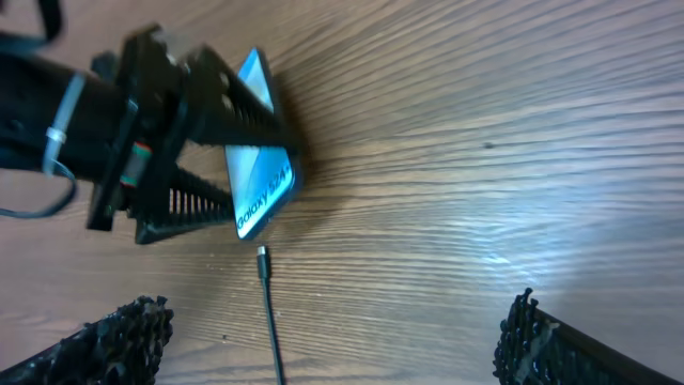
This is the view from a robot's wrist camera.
I'd like the distance from the camera to the phone at (264, 172). Use inches. Just the number. 9.4
Is it a move to the right to line the TCP up with the phone at (264, 172)? Answer yes or no. No.
